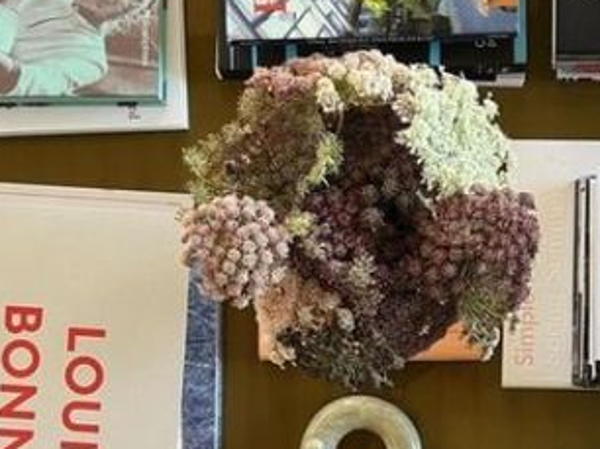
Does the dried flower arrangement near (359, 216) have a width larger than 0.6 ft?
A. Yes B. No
A

